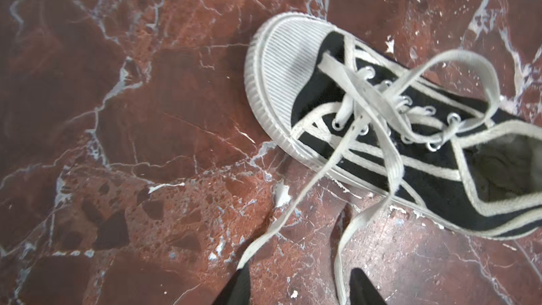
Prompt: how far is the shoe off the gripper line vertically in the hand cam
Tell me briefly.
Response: Around 0.025 m up, I think.

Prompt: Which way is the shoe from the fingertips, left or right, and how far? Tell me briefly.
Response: From here, 0.089 m right.

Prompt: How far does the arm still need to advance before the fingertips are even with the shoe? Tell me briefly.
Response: 0.053 m.

